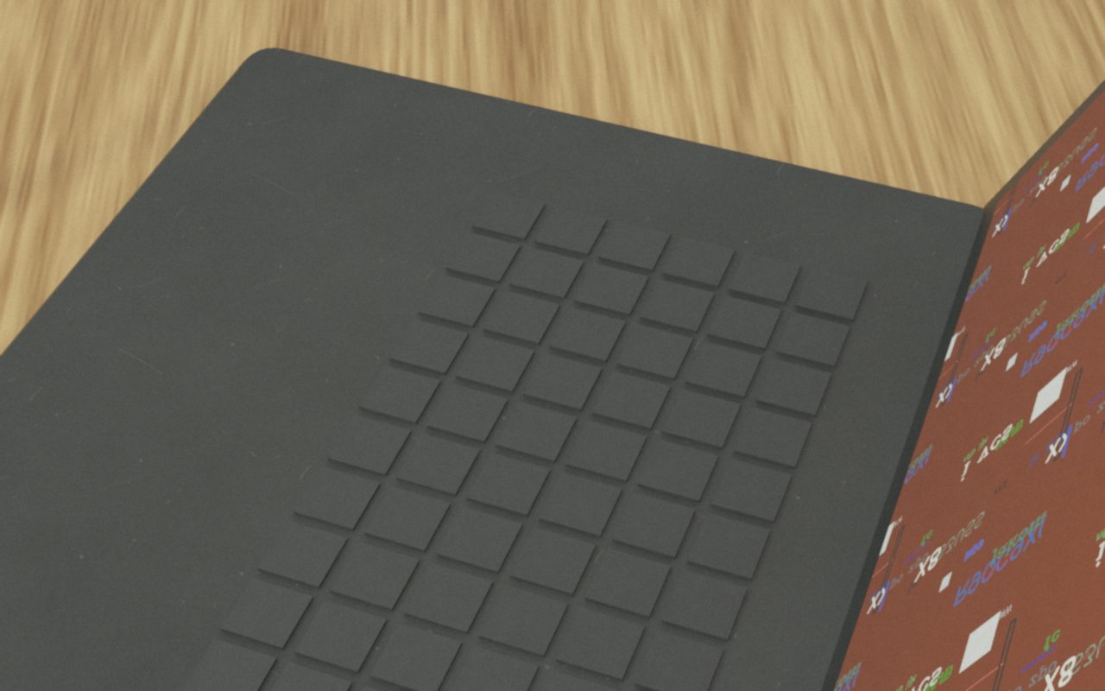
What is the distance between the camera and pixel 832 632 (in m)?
0.449

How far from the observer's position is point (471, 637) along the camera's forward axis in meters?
0.449

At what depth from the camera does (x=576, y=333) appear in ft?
1.706

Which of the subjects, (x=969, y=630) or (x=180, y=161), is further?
(x=180, y=161)

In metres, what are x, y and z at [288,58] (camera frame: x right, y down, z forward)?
(-0.083, -0.090, 0.612)

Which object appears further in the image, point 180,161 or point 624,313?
point 180,161

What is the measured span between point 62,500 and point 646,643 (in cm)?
15.0

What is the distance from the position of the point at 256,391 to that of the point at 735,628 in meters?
0.143

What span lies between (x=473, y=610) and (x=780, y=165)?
185 mm

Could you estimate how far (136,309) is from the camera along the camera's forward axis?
53.0 centimetres

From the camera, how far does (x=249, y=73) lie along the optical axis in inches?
23.86

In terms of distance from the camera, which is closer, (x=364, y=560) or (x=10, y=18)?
(x=364, y=560)

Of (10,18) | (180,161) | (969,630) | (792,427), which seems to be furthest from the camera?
(10,18)

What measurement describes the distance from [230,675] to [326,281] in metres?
0.134

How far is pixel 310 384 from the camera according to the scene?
50.9 cm

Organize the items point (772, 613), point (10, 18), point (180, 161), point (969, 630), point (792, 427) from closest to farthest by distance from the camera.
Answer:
point (969, 630) → point (772, 613) → point (792, 427) → point (180, 161) → point (10, 18)

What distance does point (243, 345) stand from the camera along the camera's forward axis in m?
0.519

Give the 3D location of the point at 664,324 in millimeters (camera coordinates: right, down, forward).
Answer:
(30, -6, 523)

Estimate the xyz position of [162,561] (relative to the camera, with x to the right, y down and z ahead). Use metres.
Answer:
(-0.094, 0.052, 0.466)

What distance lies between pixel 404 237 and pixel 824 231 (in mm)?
119

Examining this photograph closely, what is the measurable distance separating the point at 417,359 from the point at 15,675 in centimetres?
13.2

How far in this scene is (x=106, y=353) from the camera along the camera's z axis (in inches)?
20.38

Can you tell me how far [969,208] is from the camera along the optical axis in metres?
0.557
